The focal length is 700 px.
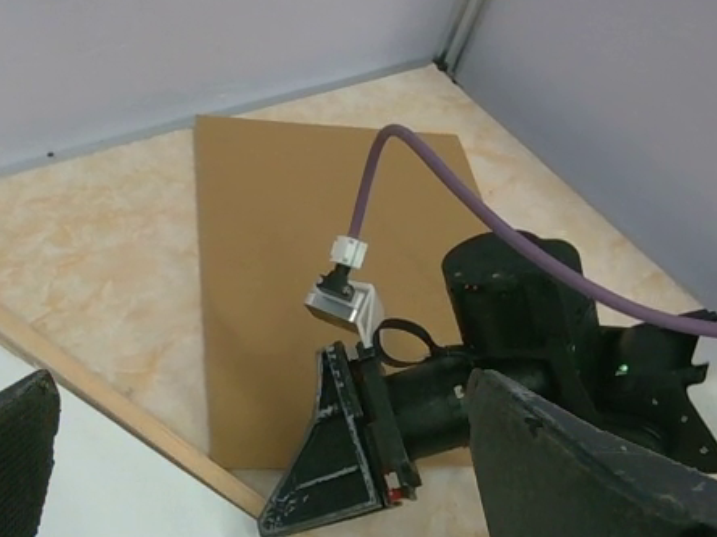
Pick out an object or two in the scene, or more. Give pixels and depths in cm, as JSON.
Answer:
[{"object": "frame slat", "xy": [79, 378], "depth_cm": 51.3}]

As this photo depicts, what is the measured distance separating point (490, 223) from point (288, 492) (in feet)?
0.666

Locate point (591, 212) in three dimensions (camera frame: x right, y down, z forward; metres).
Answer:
(0.254, -0.061, 0.816)

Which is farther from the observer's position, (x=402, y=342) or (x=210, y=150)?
(x=210, y=150)

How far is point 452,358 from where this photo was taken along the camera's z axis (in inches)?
16.84

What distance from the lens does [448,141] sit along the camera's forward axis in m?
0.835

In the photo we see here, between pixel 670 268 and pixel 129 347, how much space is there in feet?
1.972

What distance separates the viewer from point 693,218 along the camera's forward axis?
2.655 ft

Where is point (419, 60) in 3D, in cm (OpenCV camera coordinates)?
(7.6, -27.6, 95.9)

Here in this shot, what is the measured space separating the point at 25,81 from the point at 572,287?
50.6cm

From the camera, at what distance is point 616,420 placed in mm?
369

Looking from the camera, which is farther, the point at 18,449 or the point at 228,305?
the point at 228,305

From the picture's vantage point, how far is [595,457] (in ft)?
0.330

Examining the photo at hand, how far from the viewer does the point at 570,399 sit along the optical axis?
14.62 inches

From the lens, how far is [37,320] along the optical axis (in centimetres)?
53.8

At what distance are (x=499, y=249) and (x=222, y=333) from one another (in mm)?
273

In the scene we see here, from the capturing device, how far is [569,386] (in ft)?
1.211

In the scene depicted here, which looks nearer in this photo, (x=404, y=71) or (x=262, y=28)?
(x=262, y=28)
